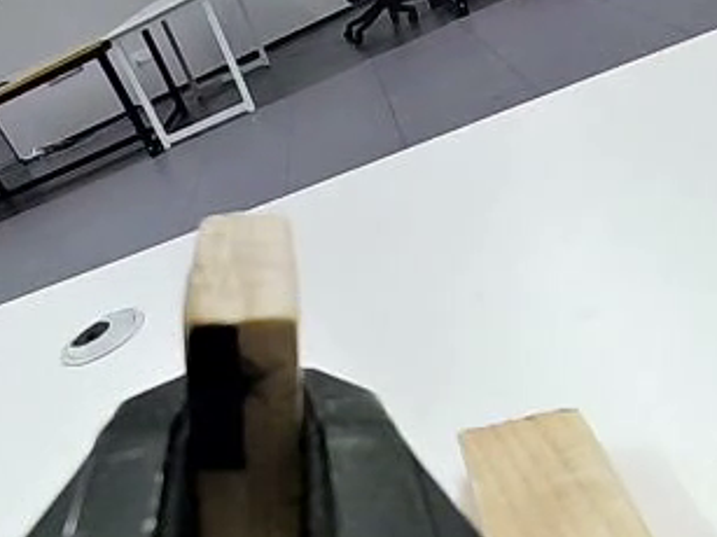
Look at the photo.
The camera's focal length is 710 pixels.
Find the difference in distance from the camera, point (606, 479) versus the short crossbar near (241, 372). A rough figure will do.
It's 12cm farther away.
How far from the camera would you say point (237, 531) is? A rough figure will do.
It's roughly 8cm from the lens.
I want to know how far point (655, 470) is from the camera. A rough figure will do.
22cm or so.
How far off is point (195, 498) from whoever took this picture? A rough figure will do.
Estimated at 8cm.
Point (337, 218) — depth? A rough figure will do.
It's 44cm away.
Calculate the distance from the short crossbar near (241, 372) to point (594, 173). A rough figure will do.
Somewhere around 33cm.
Estimate how far from the lens point (594, 173) is. A rough figure will do.
About 37cm from the camera.
